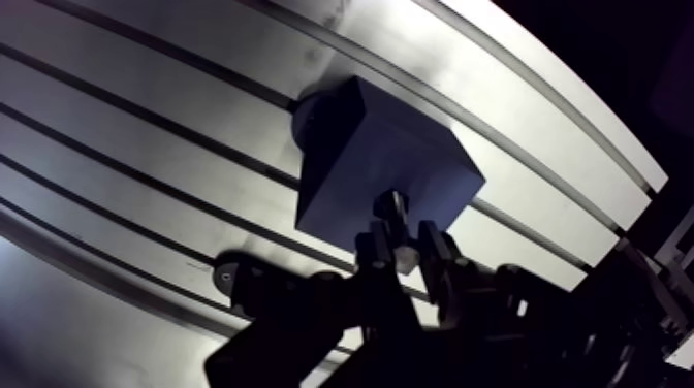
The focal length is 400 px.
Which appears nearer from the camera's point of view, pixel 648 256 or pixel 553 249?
pixel 553 249

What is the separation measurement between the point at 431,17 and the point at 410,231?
0.129m

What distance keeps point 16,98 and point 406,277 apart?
0.356 metres

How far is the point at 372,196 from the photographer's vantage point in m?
0.200

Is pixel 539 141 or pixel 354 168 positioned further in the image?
pixel 539 141

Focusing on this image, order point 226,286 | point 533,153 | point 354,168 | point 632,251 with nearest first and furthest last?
point 354,168
point 533,153
point 226,286
point 632,251

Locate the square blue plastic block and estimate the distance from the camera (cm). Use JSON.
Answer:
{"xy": [351, 155], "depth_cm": 18.8}

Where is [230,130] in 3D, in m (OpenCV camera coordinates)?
(-0.067, -0.045, 0.254)

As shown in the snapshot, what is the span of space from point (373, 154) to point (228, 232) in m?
0.156

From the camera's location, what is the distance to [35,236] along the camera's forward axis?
30.2cm

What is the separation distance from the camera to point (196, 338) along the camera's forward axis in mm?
353

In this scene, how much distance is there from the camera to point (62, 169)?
0.870 feet

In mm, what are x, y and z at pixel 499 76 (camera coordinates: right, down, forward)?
(110, -80, 235)

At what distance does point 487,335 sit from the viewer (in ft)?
0.301

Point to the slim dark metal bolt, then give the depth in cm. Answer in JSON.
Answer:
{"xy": [392, 204], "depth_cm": 19.4}

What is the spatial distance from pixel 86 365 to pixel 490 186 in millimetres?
488

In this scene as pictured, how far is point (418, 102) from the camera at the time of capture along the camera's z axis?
246 mm

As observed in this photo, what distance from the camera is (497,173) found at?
0.273 metres

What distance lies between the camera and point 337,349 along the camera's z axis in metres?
0.376
